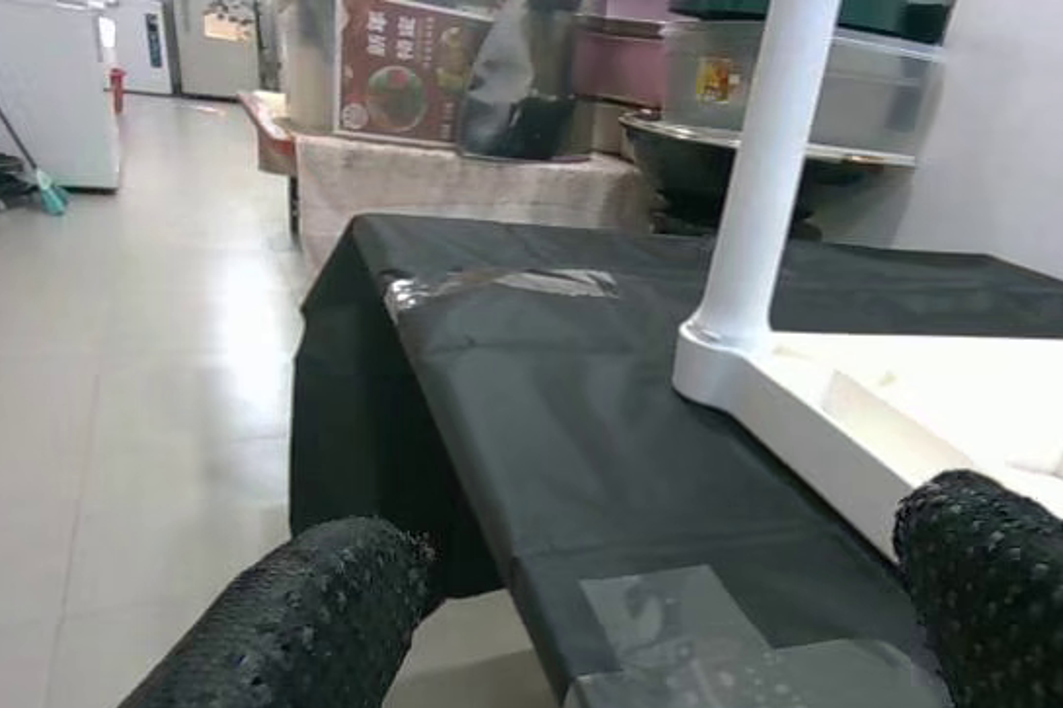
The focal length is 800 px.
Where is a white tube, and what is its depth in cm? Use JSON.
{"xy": [730, 320], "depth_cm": 42.7}
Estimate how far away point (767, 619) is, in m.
0.280
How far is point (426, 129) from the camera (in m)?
1.190
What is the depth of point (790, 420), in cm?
39.4
